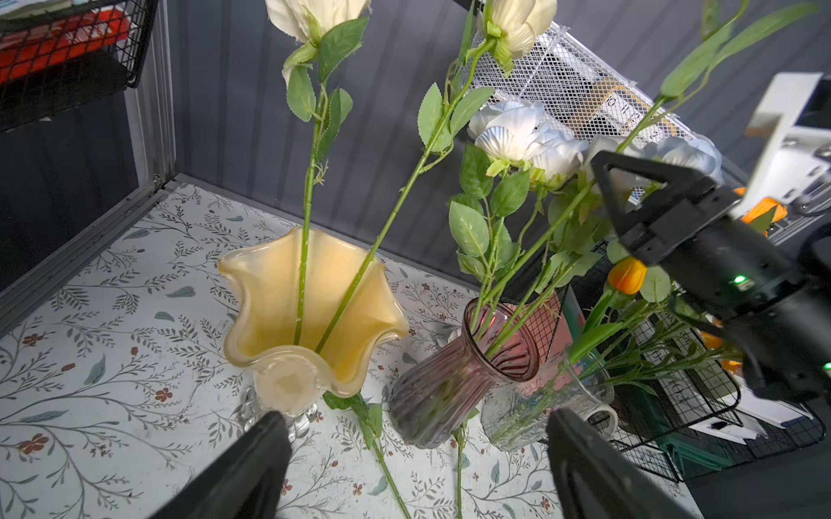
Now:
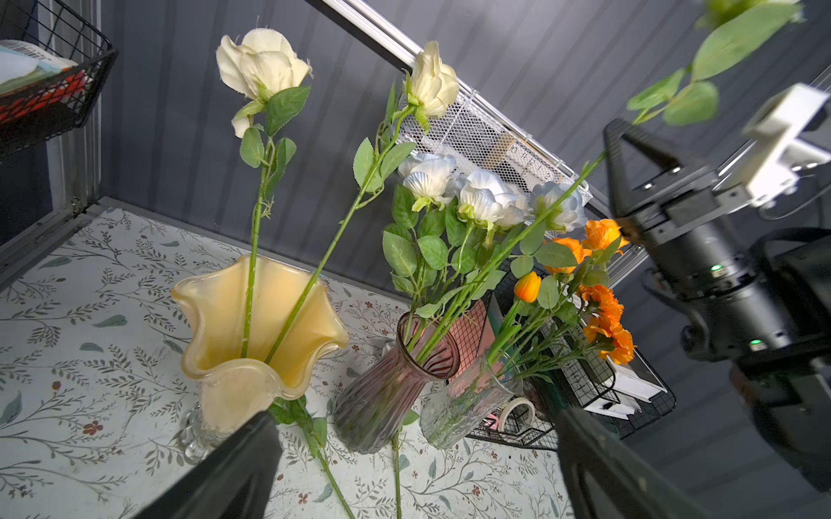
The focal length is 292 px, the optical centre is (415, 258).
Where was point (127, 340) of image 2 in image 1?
[195, 311]
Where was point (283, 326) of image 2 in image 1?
[338, 307]
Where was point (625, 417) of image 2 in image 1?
[741, 441]
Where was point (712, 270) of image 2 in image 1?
moved
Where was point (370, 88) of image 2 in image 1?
[434, 37]
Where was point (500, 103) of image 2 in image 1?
[595, 42]
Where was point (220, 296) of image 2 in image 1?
[270, 271]
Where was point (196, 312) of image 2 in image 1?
[242, 289]
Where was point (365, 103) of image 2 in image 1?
[429, 57]
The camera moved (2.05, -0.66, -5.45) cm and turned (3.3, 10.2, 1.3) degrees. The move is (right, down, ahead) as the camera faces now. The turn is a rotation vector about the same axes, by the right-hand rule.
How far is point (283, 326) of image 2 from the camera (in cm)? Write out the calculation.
Same point in image 1: (338, 307)
Lens distortion: small
Corrected for the turn = (338, 307) rotated by (-3.3, -10.2, -1.3) degrees = (279, 331)
Shift in y = 331 - 326 = 5 px, too small to triangulate
Depth ≈ 34.0 cm
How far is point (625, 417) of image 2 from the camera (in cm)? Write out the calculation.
Same point in image 1: (741, 441)
Lens distortion: small, but non-square pixels can throw off triangulation
Depth ≈ 63.2 cm
